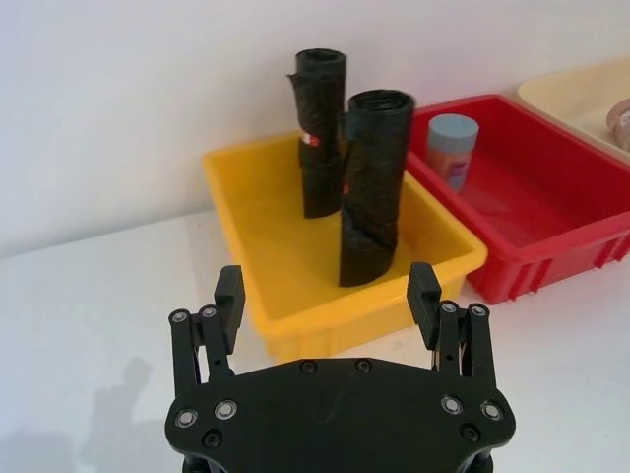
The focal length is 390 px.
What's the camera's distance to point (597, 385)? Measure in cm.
~28.0 centimetres
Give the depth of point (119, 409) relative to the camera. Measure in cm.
~28.3 centimetres
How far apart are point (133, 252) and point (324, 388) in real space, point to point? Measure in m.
~0.352 metres
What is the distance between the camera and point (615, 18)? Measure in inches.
~19.3 inches
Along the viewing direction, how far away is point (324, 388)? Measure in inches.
~4.4 inches
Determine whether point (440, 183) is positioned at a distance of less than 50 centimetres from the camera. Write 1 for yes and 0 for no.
1
